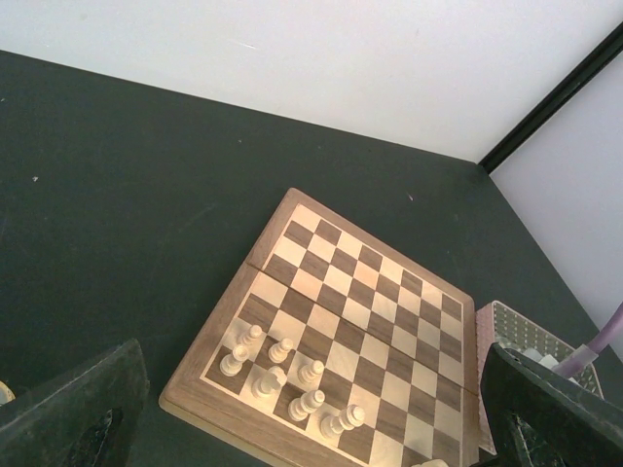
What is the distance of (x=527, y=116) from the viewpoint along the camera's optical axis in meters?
0.829

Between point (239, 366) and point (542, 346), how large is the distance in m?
0.425

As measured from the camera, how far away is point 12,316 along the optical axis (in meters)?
0.281

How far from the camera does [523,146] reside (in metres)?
0.862

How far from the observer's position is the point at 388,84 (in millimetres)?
666

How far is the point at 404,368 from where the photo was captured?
38.4 cm

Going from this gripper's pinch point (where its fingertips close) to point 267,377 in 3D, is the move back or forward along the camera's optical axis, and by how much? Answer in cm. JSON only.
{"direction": "forward", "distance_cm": 19.2}

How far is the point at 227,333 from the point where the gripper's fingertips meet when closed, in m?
0.243

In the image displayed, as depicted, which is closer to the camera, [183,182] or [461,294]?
[183,182]

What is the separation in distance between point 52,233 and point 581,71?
3.013ft

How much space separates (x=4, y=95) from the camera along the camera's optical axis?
15.96 inches

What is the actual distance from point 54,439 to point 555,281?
0.803m

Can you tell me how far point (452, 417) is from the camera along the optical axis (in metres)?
0.373

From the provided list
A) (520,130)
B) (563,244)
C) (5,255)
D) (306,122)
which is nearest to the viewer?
(5,255)

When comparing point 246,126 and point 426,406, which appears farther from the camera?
point 246,126

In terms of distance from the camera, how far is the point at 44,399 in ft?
0.209

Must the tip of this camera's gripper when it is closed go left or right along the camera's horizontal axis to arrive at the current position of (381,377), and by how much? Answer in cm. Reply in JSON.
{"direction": "right", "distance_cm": 6.4}

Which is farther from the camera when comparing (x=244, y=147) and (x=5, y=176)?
(x=244, y=147)

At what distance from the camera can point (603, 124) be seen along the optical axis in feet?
2.384

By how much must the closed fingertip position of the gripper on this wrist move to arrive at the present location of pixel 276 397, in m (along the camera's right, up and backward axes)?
(-0.030, -0.097, -0.213)

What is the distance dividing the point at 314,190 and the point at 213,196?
15.2 cm

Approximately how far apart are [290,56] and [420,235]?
336 millimetres

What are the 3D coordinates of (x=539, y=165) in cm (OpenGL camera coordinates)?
(49.5, 15.4, -82.8)

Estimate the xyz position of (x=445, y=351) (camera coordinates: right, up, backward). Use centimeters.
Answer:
(14.7, -12.9, -42.4)

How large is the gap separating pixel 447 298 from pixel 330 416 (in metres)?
0.244

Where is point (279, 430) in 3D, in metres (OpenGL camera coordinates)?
(-0.026, -0.150, -0.294)

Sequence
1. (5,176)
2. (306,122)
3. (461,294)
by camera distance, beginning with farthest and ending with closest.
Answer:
(306,122), (461,294), (5,176)
